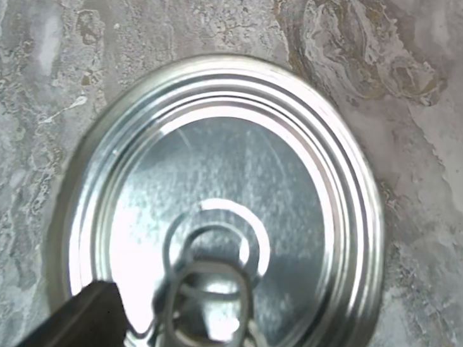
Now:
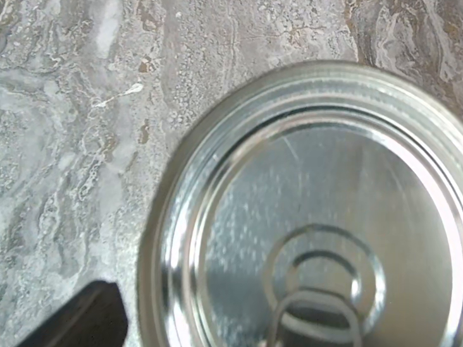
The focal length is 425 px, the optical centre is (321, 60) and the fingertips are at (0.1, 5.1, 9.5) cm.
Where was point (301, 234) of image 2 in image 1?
[194, 212]
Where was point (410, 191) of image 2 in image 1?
[288, 164]
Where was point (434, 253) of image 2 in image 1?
[309, 216]
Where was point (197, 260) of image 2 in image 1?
[103, 247]
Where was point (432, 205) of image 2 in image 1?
[307, 174]
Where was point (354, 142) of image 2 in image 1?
[238, 125]
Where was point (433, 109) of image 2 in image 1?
[304, 89]
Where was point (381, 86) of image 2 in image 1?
[256, 73]
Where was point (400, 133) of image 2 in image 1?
[277, 113]
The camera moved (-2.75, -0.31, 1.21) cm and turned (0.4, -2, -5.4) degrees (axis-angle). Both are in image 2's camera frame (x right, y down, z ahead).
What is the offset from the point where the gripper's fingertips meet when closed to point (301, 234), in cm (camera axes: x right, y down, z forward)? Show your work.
Match in image 1: (194, 212)
Lens distortion: small
With the camera's turn undone = (194, 212) rotated by (-0.4, 2, 5.4) degrees = (196, 202)
Disparity in x = 196 − 301 = -105 px
Pixels from centre = 196 − 321 = -125 px
Depth = (focal length × move right − pixels from centre × move ahead) / disparity = (425 × (-2.75) − (-125) × 1.21) / (-105) = (-1168.75 − (-151.25)) / (-105) = -1017.5 / (-105) = 9.7 cm
Right of the camera ≈ -0.5 cm
Down from the camera ≈ 3.7 cm
From the fingertips = (right, down, depth) − fingertips = (-0.5, 3.7, 9.7) − (0.1, 5.1, 9.5) = (-0.6, -1.4, 0.2) cm
Between the fingers? maybe
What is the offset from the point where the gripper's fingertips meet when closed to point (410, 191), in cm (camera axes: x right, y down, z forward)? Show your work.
Match in image 1: (288, 164)
Lens distortion: small
With the camera's turn undone = (288, 164) rotated by (-0.4, 2, 5.4) degrees = (293, 164)
Disparity in x = 293 − 410 = -117 px
Pixels from centre = 293 − 321 = -28 px
Depth = (focal length × move right − pixels from centre × move ahead) / disparity = (425 × (-2.75) − (-28) × 1.21) / (-117) = (-1168.75 − (-33.88)) / (-117) = -1134.87 / (-117) = 9.7 cm
Right of the camera ≈ 2.0 cm
Down from the camera ≈ 2.8 cm
From the fingertips = (right, down, depth) − fingertips = (2.0, 2.8, 9.7) − (0.1, 5.1, 9.5) = (1.9, -2.3, 0.2) cm
Between the fingers? no
